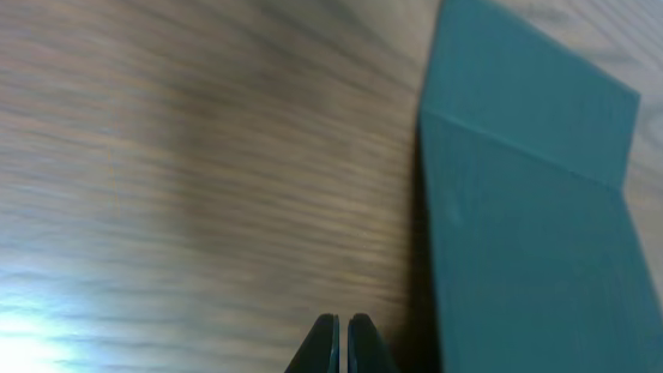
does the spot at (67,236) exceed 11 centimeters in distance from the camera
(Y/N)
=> Y
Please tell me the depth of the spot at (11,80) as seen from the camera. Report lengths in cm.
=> Approximately 13.7 centimeters.
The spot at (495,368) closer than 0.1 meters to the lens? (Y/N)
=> N
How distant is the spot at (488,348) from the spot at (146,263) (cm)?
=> The distance is about 15.1 centimeters.
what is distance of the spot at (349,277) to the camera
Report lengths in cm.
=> I'd say 19.6 centimeters.
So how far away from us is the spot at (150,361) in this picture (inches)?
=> About 6.2 inches from the camera.
